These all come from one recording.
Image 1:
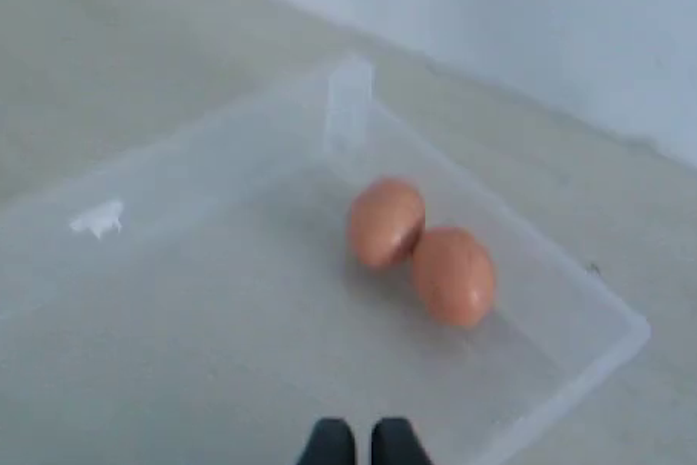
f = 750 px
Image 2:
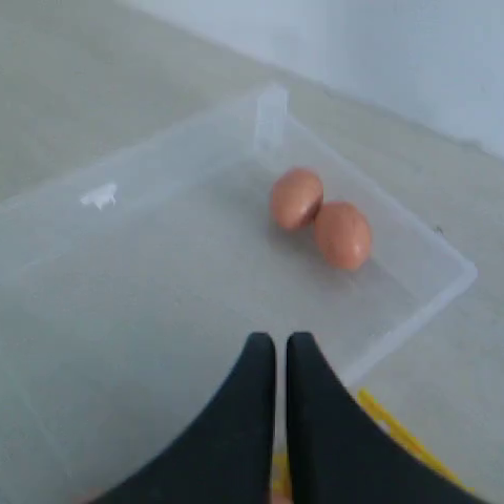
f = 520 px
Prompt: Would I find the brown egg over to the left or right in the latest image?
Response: Right.

